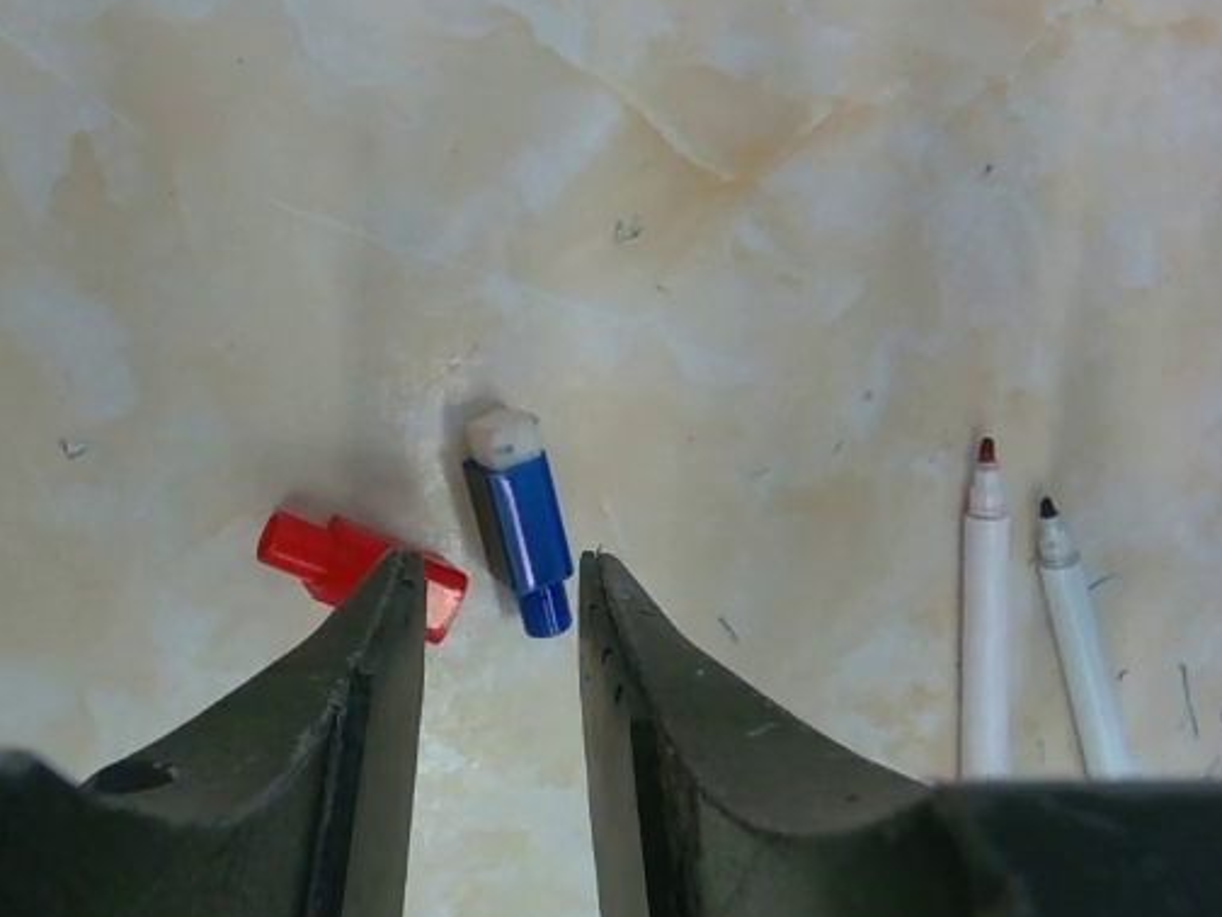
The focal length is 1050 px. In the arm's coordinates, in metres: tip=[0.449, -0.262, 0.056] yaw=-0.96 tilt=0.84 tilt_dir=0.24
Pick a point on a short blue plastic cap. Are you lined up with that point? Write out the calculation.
Short blue plastic cap: at (520, 530)
Where the gripper would land if lowered vertically: (421, 534)
Error right in the image ≈ 0.013 m
Error up in the image ≈ 0.002 m
Image right, in the arm's axes = (cos(yaw), sin(yaw)) = (cos(-0.96), sin(-0.96)) = (0.574, -0.819)
Image up, in the arm's axes = (-sin(yaw), cos(yaw)) = (0.819, 0.574)
Move = error right × image right + error up × image up = 0.013 × (0.574, -0.819) + 0.002 × (0.819, 0.574) = (0.009, -0.009) m
Goal = tip + move = (0.449, -0.262) + (0.009, -0.009) = (0.458, -0.271) m
Distance to move = √(0.009² + (-0.009)²) = 0.013 m
Lined up (within 0.02 m)? 0.013 < 0.02, so yes
